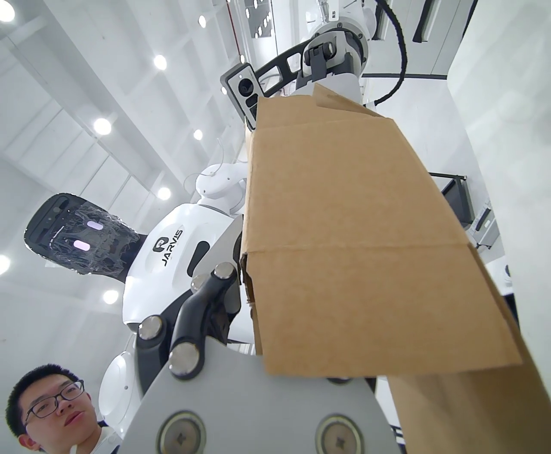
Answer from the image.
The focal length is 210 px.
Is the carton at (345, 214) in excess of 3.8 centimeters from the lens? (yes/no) yes
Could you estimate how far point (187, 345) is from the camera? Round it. 6 centimeters, roughly.
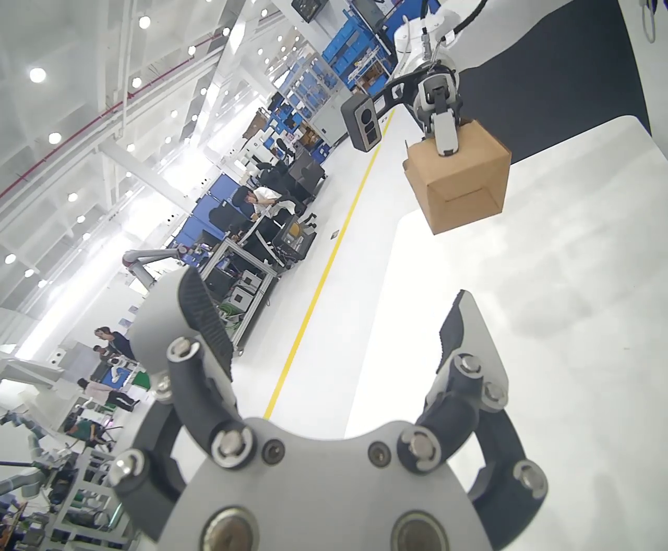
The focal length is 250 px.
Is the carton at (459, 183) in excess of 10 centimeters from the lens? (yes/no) yes
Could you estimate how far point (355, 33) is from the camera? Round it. 473 centimeters, roughly.
